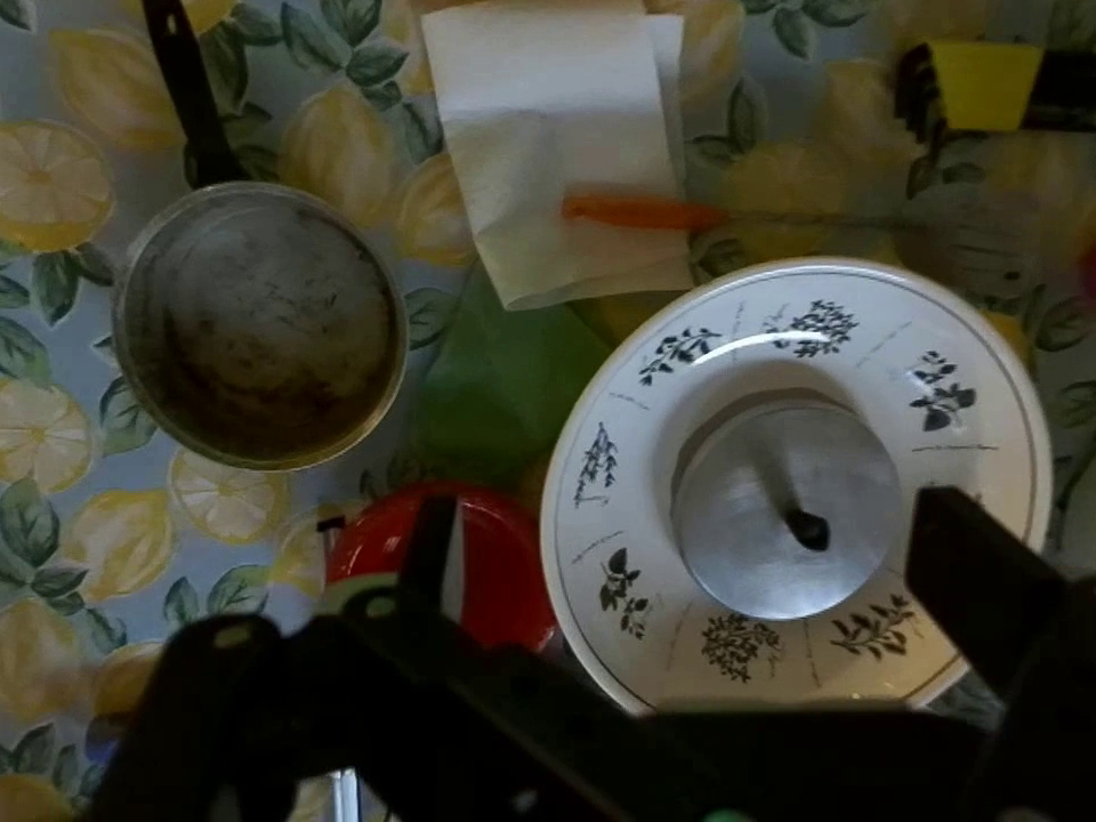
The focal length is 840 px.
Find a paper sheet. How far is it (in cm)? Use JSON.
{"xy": [547, 126], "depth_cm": 50.9}
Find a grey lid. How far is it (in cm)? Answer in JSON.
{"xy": [770, 547], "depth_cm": 53.7}
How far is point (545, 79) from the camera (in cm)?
49.8
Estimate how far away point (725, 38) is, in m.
0.506
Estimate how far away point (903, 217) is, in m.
0.543
